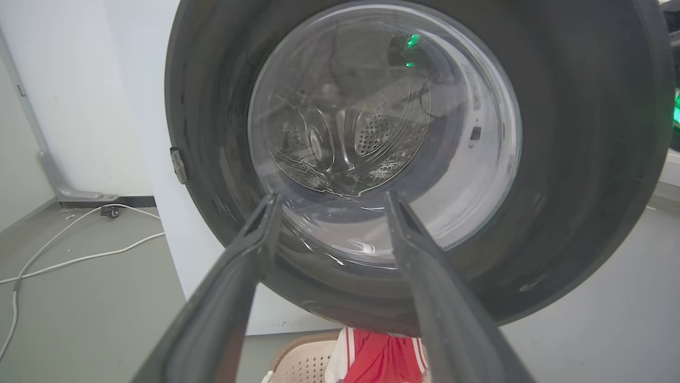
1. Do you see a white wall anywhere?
yes
